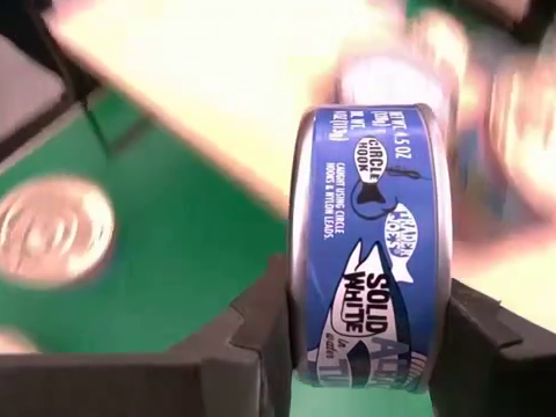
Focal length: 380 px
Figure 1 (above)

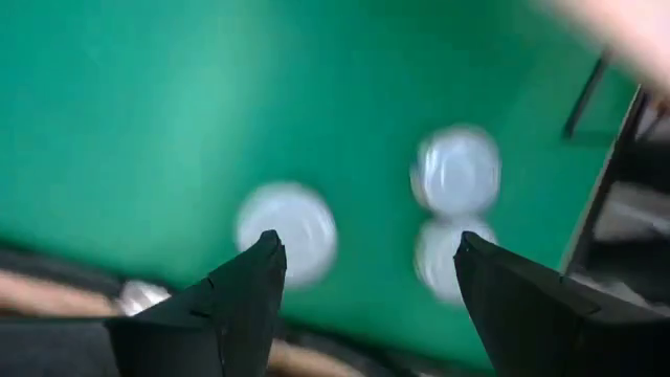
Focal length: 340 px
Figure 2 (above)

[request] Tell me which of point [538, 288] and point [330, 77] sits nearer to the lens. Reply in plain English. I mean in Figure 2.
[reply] Checking point [538, 288] against point [330, 77], the one with less depth is point [538, 288].
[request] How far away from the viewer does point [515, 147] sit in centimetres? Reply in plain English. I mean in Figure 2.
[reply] The estimated depth of point [515, 147] from the camera is 37.8 cm.
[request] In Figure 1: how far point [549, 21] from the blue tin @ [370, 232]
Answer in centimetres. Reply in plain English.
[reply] The direct distance between point [549, 21] and the blue tin @ [370, 232] works out to 61.3 cm.
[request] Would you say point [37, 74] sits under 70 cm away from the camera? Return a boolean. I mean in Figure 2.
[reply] true
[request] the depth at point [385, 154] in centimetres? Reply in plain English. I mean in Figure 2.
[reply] Looking through the camera, point [385, 154] is about 34.7 cm away.
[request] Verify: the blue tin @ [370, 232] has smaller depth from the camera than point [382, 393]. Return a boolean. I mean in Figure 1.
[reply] true
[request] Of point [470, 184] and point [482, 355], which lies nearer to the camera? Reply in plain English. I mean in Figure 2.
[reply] Between point [482, 355] and point [470, 184], the nearer to the camera turns out to be point [470, 184].
